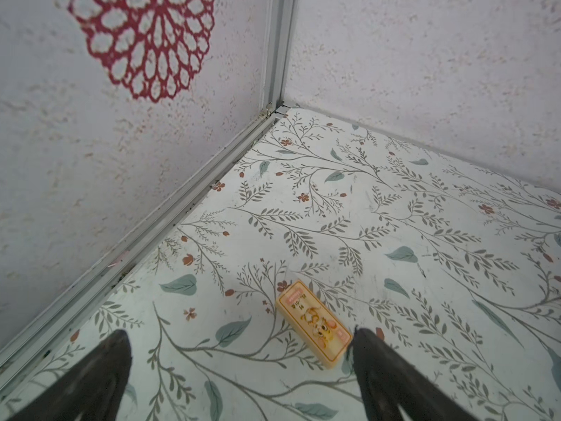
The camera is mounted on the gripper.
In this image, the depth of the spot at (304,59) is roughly 17.1 inches.
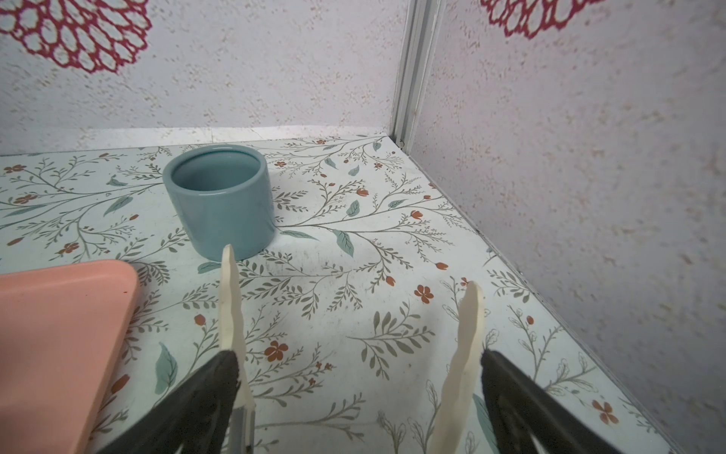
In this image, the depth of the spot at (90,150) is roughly 13.4 inches.
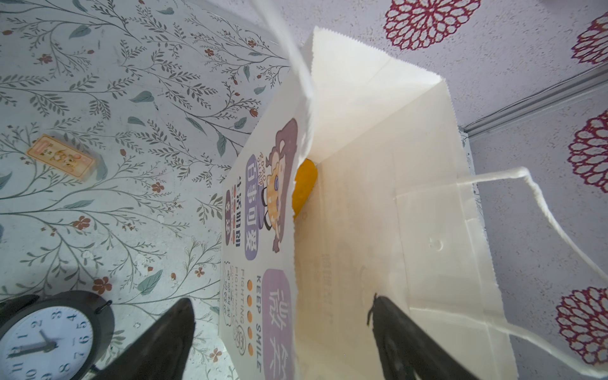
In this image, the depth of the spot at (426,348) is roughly 2.5 inches.
